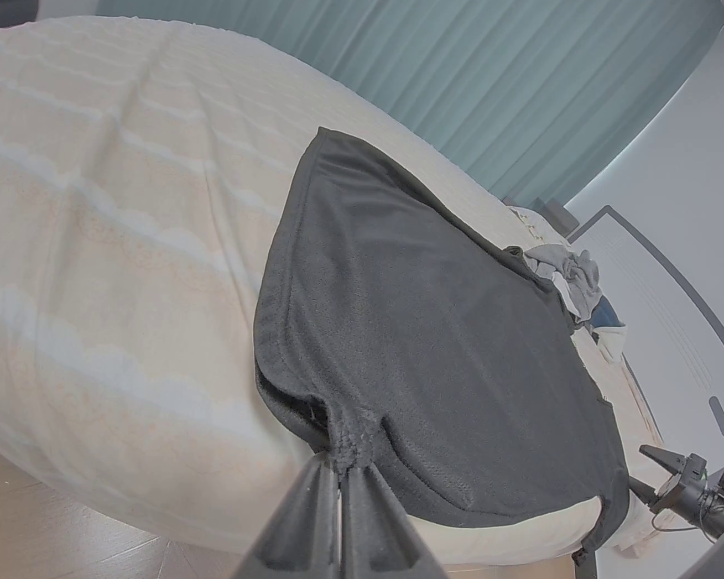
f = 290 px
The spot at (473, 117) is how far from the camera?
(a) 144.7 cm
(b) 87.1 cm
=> a
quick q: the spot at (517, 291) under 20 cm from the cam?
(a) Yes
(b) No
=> b
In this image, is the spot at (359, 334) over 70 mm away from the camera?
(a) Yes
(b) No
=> a
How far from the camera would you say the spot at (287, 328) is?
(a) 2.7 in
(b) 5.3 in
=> b
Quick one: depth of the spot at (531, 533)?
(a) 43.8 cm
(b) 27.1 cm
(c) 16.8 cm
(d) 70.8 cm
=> c
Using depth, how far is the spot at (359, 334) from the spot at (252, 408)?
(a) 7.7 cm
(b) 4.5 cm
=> a
